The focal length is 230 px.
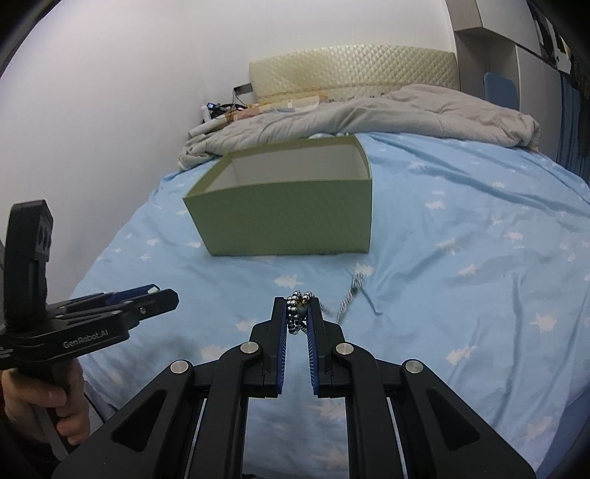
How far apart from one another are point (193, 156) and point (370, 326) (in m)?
0.858

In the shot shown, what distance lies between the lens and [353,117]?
68.4cm

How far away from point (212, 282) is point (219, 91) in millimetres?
2063

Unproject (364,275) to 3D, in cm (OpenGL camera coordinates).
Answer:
(8.5, -3.4, -26.0)

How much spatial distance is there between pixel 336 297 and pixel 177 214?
437mm

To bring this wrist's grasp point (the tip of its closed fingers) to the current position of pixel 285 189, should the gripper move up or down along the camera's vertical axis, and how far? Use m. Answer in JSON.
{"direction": "up", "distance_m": 0.100}

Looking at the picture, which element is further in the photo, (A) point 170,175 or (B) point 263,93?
(B) point 263,93

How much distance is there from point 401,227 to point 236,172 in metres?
0.318

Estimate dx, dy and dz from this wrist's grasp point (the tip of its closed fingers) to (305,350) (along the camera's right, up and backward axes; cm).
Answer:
(1.1, -6.2, -6.9)

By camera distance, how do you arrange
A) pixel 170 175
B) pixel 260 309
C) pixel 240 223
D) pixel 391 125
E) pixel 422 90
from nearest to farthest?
pixel 260 309
pixel 240 223
pixel 391 125
pixel 170 175
pixel 422 90

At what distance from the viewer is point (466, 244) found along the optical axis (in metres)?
0.251

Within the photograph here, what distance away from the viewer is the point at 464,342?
0.158m

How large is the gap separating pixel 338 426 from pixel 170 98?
184.2cm

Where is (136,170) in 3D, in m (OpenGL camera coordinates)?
(-0.900, 0.435, -1.031)

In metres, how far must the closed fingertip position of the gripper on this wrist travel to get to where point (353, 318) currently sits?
0.114

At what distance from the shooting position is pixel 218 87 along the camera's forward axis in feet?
5.293

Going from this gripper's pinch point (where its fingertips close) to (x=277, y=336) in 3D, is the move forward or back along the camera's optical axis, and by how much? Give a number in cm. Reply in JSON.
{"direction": "back", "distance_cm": 4.4}

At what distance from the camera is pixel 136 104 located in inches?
36.23

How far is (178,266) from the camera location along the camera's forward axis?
34.0cm

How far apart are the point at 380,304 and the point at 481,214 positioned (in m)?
0.268

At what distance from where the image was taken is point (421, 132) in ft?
2.026

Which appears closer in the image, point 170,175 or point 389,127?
point 389,127

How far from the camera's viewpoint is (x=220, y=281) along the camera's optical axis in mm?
297

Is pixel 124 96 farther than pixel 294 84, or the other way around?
pixel 294 84

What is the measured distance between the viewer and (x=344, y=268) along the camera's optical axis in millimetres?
275

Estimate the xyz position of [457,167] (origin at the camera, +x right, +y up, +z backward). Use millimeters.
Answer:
(391, 186, -409)

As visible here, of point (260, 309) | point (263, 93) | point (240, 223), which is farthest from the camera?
point (263, 93)
